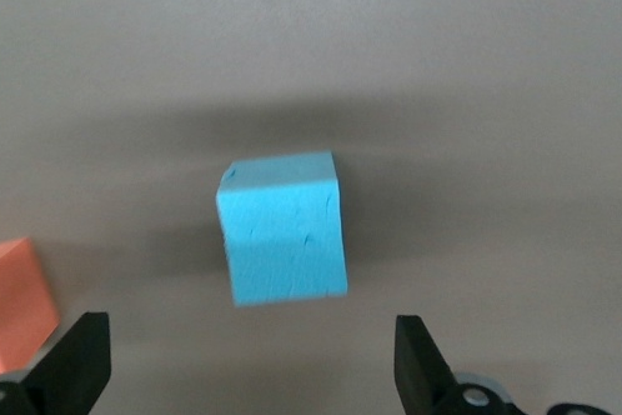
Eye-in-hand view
<question>What gripper opening do I need for the blue block @ column 279, row 200? (in cm)</question>
<answer>5.5</answer>
